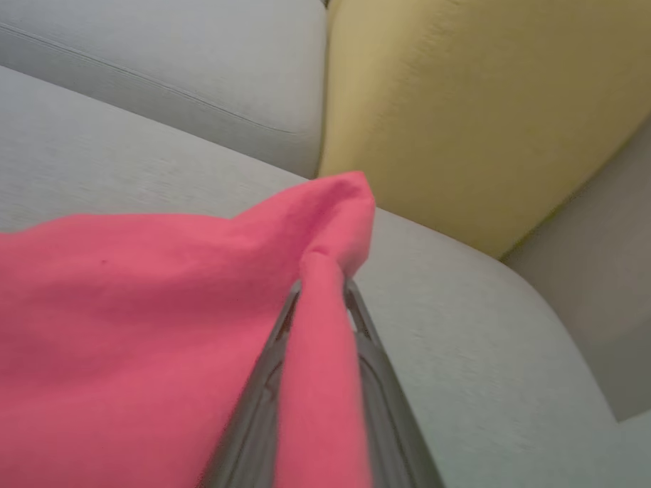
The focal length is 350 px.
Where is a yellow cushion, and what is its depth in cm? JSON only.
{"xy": [500, 72], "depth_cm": 35.4}
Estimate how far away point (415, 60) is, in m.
0.37
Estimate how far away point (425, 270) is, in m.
0.31
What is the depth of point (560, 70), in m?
0.35
